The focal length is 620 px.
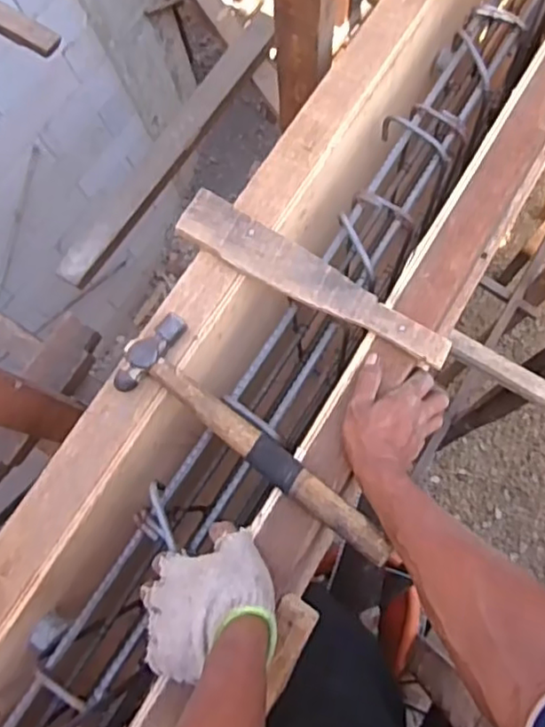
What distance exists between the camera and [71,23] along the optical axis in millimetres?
2290

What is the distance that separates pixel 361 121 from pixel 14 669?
0.733 metres

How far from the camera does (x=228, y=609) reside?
1.877ft

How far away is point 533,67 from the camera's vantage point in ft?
2.308

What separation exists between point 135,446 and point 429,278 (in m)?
0.365

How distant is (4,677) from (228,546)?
30.0 cm

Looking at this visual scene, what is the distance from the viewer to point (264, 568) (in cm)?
59.5

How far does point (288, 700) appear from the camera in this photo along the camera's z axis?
0.644 m

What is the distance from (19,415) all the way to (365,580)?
583 millimetres

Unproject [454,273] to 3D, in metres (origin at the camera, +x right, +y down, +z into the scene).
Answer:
(0.204, -0.104, 0.655)

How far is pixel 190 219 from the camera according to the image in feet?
2.320

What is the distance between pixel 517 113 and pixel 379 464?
0.455m

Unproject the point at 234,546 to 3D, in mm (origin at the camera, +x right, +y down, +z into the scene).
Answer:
(-29, 163, 606)

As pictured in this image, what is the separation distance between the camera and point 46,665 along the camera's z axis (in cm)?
67.4

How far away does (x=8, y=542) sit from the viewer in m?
0.671

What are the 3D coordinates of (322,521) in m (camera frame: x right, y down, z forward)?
(0.053, 0.142, 0.602)

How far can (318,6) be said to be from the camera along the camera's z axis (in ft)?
2.208
